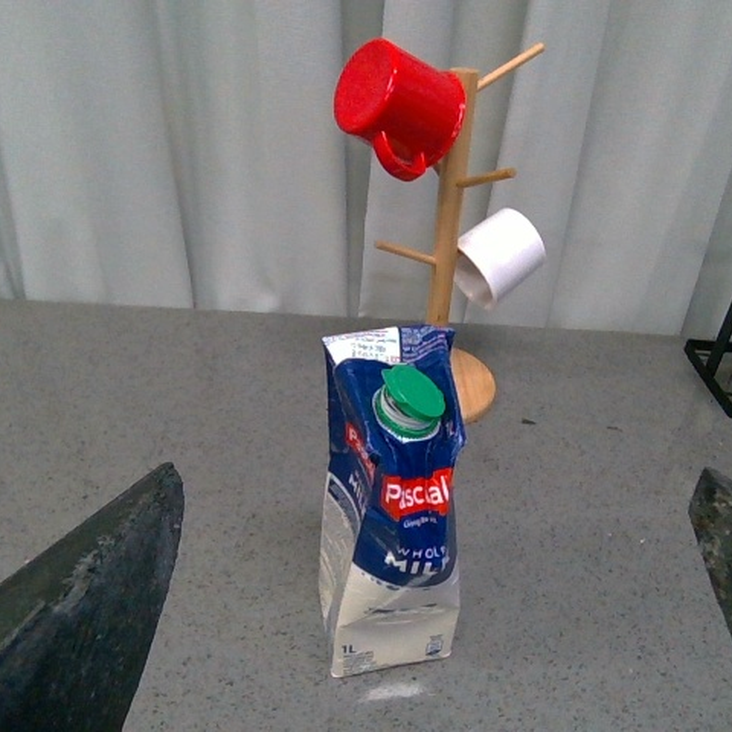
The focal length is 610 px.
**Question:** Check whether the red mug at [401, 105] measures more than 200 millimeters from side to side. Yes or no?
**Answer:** no

